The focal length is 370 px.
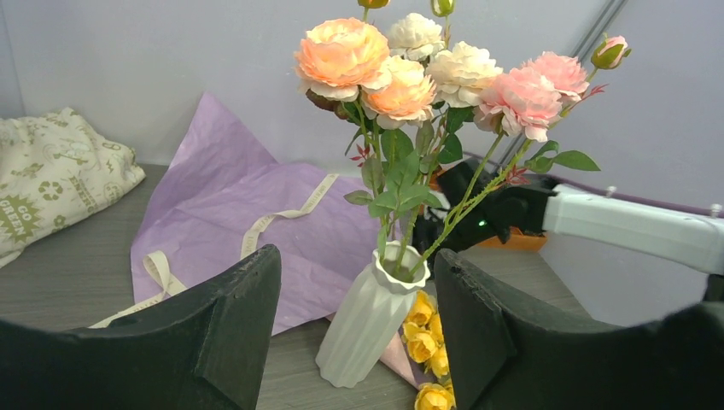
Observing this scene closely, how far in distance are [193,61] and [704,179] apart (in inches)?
38.97

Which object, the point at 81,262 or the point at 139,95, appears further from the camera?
the point at 139,95

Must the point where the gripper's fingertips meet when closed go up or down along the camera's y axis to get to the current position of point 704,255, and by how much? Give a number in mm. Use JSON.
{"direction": "down", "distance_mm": 32}

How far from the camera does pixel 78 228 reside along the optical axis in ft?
1.91

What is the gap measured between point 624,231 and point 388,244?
0.901ft

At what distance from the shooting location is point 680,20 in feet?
2.48

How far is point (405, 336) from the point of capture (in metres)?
0.59

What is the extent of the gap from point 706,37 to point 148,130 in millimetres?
1112

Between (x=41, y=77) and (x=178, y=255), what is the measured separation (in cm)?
38.1

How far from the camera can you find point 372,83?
0.901 ft

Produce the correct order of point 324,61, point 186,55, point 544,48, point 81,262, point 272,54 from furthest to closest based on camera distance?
point 544,48
point 272,54
point 186,55
point 81,262
point 324,61

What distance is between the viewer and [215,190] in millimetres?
742

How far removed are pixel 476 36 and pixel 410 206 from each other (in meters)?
0.62

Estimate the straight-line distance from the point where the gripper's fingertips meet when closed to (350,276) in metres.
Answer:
0.56

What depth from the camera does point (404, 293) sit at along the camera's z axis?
16.33 inches

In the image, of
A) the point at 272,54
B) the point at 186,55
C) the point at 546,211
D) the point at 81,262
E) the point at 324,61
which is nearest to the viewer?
the point at 324,61

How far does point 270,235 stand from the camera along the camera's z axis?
0.71m

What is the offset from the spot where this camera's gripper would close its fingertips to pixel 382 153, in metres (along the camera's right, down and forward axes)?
(0.022, -0.070, 0.208)

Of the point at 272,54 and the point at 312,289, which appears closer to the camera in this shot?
the point at 312,289

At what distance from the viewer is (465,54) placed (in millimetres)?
355

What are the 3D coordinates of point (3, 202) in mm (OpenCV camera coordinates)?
(-492, -8, 502)

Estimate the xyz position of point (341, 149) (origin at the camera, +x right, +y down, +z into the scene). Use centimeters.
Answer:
(-5.0, -14.3, 92.0)

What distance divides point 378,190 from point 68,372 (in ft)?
1.09

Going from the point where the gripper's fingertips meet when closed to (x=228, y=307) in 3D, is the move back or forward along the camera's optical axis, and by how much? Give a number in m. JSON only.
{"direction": "back", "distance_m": 0.059}

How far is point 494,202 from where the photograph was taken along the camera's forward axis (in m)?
0.49

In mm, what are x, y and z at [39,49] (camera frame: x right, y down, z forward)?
(-516, -252, 584)

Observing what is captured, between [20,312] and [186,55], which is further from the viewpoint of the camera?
[186,55]
